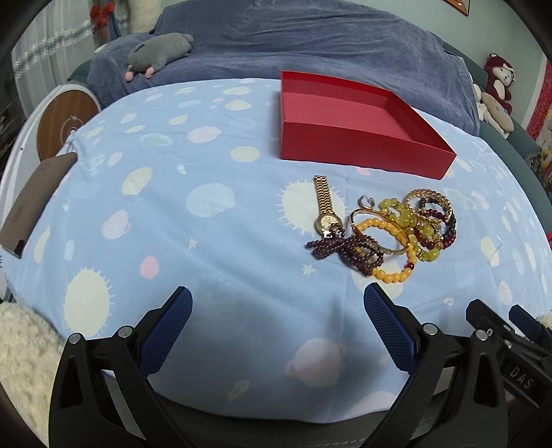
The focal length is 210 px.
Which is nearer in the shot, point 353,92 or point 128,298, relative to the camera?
point 128,298

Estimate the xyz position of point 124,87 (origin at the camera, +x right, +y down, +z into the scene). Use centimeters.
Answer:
(-76.4, -69.1, 69.2)

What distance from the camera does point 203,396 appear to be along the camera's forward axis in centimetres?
9.5

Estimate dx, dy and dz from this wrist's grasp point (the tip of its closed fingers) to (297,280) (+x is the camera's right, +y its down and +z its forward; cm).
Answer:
(1.6, 0.6, 1.9)

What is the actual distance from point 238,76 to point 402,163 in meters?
0.82

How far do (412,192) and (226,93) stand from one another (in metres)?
0.38

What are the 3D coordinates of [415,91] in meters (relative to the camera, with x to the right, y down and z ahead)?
(0.711, -0.676, 0.751)

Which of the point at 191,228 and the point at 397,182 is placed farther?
the point at 397,182

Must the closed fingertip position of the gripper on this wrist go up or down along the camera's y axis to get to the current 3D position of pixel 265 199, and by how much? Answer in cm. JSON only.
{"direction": "up", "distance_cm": 5.8}

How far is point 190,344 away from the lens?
11.6 centimetres

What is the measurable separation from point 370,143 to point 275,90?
28.1 cm

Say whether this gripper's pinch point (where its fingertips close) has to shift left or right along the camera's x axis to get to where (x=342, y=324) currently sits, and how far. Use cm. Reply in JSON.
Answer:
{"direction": "right", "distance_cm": 4.6}

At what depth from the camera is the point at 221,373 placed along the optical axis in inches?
4.21

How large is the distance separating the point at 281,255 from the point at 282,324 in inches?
2.09

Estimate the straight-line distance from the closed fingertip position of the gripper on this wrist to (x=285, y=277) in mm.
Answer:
21

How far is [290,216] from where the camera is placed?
0.18 metres

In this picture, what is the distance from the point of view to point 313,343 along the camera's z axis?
4.82 inches

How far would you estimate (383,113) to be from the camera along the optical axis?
1.173ft

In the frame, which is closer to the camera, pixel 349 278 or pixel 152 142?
pixel 349 278

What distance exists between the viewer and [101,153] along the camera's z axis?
0.798 ft

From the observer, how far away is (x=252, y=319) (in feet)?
0.43

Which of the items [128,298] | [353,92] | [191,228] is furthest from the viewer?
[353,92]

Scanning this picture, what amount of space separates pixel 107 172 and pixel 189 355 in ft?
0.83

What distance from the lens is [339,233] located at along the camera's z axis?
0.17 m

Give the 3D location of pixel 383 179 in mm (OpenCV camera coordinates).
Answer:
(127, -53, 225)

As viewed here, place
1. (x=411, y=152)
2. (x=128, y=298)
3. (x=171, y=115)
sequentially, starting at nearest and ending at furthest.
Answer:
1. (x=128, y=298)
2. (x=411, y=152)
3. (x=171, y=115)

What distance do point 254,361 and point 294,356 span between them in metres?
0.03
